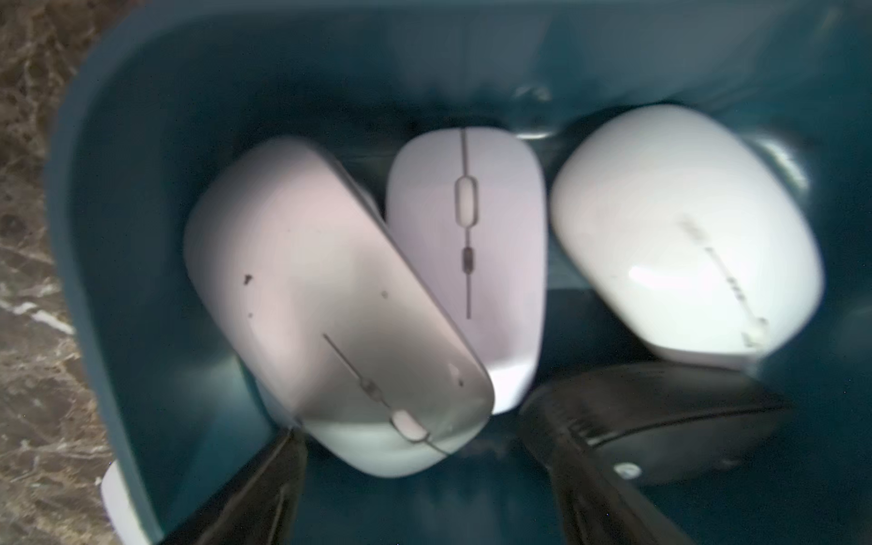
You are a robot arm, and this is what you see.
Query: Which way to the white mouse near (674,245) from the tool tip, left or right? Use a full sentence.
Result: Aligning the TCP with the white mouse near (674,245) requires a shift to the right.
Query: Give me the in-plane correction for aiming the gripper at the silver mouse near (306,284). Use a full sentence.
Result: You point straight at the silver mouse near (306,284) after moving 1.2 inches to the left and 1.9 inches up.
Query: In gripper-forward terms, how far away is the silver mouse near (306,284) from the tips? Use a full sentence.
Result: The axial distance from the jaws to the silver mouse near (306,284) is 0.3 inches.
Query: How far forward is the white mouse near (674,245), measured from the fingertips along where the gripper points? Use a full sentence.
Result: Along where the gripper points, the separation between its tips and the white mouse near (674,245) is 1.0 inches.
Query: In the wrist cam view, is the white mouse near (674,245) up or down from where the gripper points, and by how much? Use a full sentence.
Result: To bring the jaws onto the white mouse near (674,245) vertically in the wrist view, the gripper should travel 2.1 inches up.
